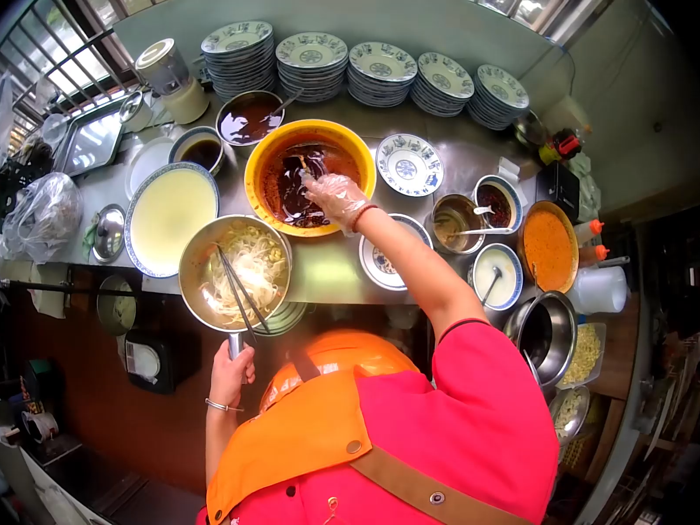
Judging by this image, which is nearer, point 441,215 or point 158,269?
point 158,269

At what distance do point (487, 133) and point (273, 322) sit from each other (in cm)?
114.8

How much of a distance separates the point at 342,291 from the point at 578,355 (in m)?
0.94

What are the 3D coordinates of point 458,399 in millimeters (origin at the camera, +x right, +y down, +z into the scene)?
(105, 130, 219)

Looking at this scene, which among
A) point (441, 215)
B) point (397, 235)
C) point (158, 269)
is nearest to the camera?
point (397, 235)

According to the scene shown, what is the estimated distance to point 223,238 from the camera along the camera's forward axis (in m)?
0.51

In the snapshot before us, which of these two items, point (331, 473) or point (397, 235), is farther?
point (397, 235)

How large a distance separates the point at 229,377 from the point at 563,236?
3.328 feet

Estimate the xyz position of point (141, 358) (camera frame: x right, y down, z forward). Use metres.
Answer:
(-0.926, 0.427, 0.873)

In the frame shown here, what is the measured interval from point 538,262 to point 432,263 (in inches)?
19.97

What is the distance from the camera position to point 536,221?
2.239ft

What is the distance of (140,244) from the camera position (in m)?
0.53

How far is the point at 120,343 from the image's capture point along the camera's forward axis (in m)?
1.09

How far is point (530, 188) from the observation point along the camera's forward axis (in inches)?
31.65

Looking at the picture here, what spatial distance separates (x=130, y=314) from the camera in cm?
114.7

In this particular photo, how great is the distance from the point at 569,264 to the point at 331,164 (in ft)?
2.81

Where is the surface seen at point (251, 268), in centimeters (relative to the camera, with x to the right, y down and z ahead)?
(-18.5, 1.1, 48.3)

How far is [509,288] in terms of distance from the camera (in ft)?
2.20

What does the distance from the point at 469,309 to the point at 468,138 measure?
737 mm

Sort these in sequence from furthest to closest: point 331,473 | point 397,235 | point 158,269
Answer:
1. point 158,269
2. point 397,235
3. point 331,473

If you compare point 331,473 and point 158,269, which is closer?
point 331,473

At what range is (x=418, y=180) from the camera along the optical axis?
2.392 ft

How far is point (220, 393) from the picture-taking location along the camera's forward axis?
0.35 metres
